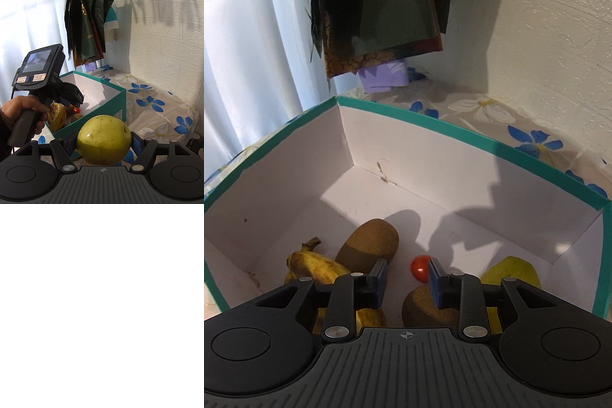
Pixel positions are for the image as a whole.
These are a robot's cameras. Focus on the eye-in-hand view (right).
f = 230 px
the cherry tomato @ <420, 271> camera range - 20.5 cm.
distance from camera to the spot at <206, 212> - 15.4 cm.
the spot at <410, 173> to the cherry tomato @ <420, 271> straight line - 11.0 cm.
